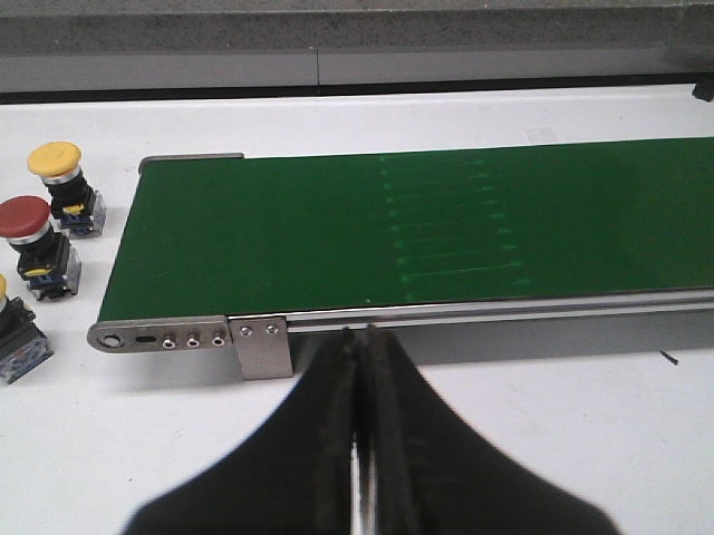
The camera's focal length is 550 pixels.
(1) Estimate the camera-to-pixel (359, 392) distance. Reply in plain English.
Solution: The camera sees pixel (359, 392) at a depth of 10.5 cm.
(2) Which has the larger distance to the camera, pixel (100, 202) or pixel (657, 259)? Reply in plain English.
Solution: Of pixel (100, 202) and pixel (657, 259), the one with the larger depth is pixel (100, 202).
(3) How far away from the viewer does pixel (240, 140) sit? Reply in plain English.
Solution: In camera coordinates, pixel (240, 140) has a depth of 55.0 cm.
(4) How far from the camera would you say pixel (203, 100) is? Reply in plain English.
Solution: The z-distance from the camera to pixel (203, 100) is 59.7 cm.
